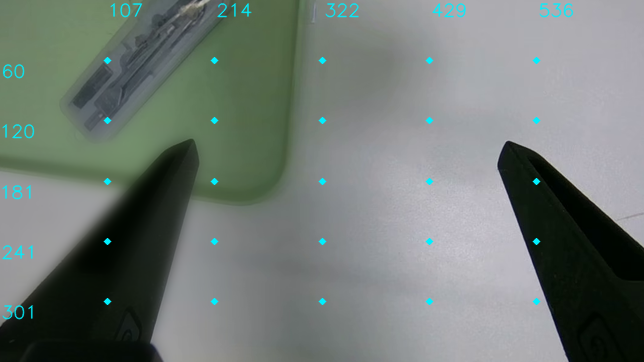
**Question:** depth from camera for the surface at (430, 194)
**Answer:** ~239 millimetres.

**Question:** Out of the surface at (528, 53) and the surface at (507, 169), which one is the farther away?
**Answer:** The surface at (528, 53).

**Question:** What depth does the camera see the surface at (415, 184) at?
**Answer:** ~239 millimetres.

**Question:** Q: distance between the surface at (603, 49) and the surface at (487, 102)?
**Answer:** ~64 millimetres.

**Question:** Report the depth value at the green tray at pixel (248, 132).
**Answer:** ~242 millimetres.

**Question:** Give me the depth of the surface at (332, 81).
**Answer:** ~230 millimetres.

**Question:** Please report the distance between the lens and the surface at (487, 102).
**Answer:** ~223 millimetres.

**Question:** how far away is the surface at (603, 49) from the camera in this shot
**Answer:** ~210 millimetres.

